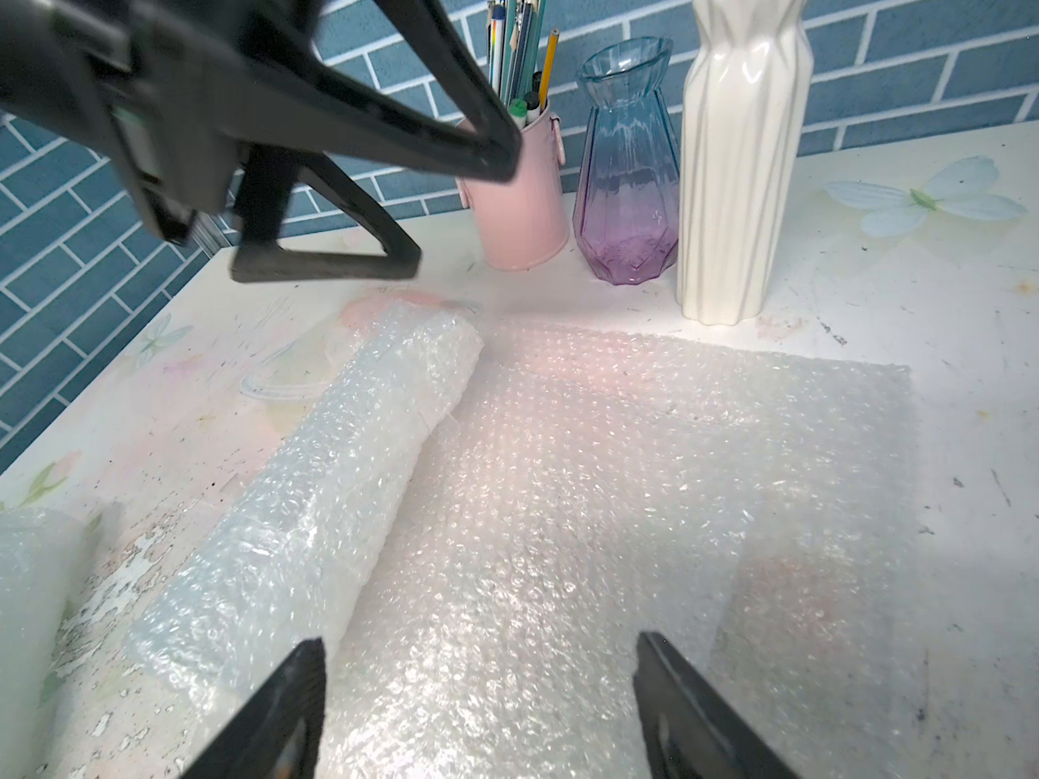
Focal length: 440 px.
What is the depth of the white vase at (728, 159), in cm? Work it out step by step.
Physical size: about 6.1 cm
Edge pixels: (681, 154), (793, 166)
Size in pixels = sqrt((793 - 681)^2 + (166 - 154)^2) = 113 px
Depth = focal length * physical size / size in pixels = 440 * 6.1 / 113 = 23.8 cm
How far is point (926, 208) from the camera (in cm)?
33.2
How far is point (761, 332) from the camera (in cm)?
30.9
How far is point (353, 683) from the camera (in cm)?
24.6
